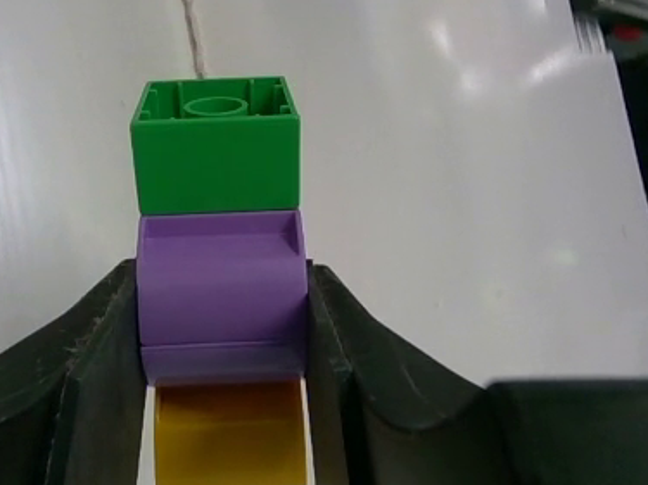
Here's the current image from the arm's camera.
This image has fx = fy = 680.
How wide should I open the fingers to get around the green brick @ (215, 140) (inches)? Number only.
1.2
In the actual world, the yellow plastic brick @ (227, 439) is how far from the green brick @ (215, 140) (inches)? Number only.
2.4
